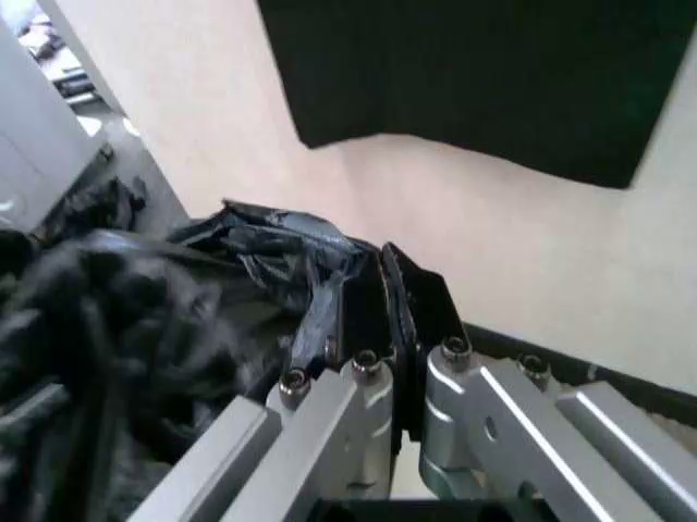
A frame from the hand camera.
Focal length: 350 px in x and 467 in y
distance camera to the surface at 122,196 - 922mm.
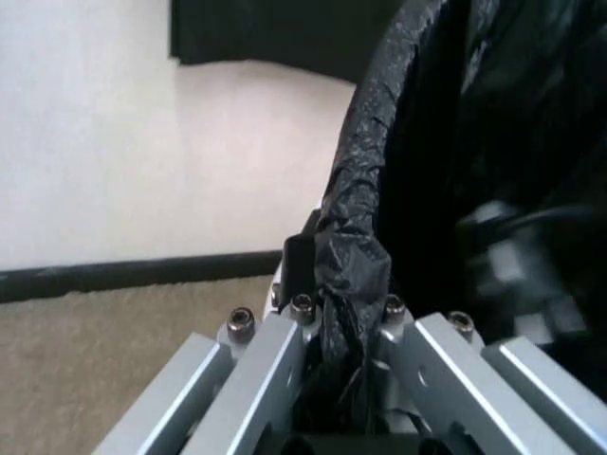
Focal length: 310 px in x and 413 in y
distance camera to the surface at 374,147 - 102mm.
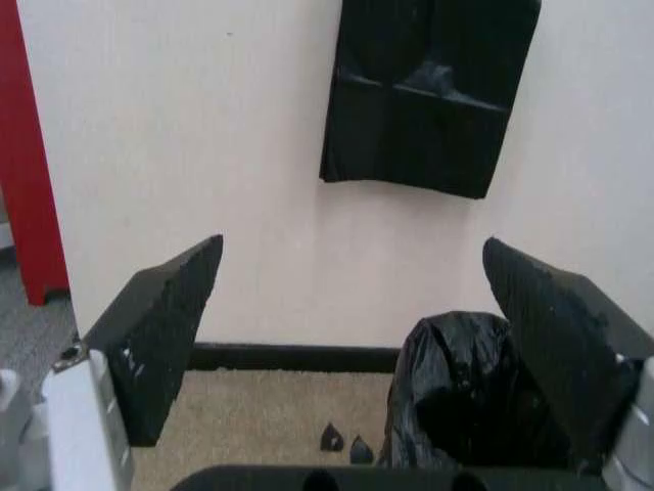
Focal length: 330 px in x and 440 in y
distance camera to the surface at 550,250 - 726mm.
